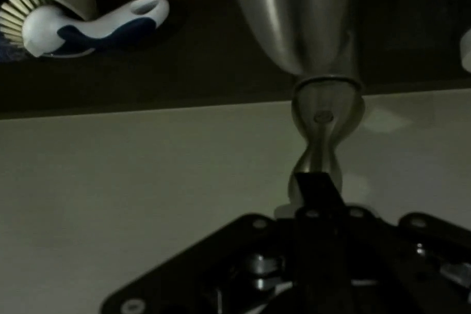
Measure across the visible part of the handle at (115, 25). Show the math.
Real size ≈ 10.4 cm
Endpoints: (61, 38), (168, 13)
Apparent size = √((168 - 61)² + (38 - 13)²) = 110 px
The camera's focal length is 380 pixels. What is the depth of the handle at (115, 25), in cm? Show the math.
Depth = focal length × real size / apparent size = 380 × 10.4 / 110 = 35.9 cm
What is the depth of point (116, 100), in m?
0.42
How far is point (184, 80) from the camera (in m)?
0.39
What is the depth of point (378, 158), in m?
0.34
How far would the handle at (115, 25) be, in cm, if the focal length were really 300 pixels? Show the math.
Depth = focal length × real size / apparent size = 300 × 10.4 / 110 = 28.4 cm
